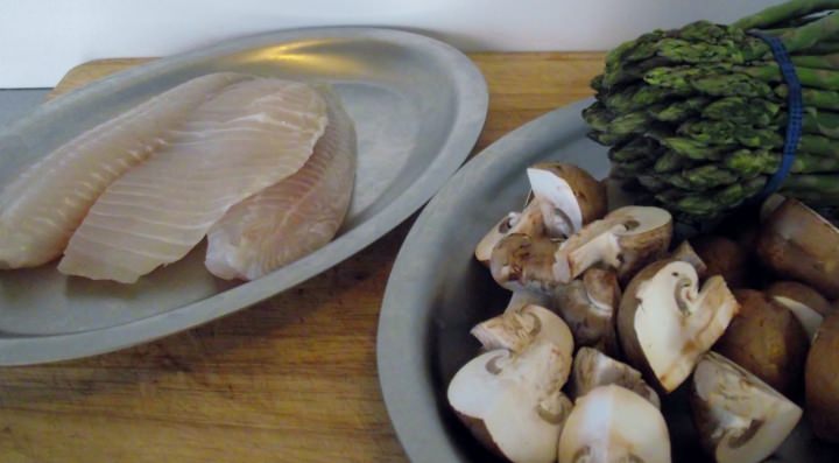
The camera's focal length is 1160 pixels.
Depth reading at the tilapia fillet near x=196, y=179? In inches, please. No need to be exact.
23 inches.

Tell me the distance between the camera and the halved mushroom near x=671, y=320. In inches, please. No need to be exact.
18 inches.

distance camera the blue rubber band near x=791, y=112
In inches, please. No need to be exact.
19 inches.

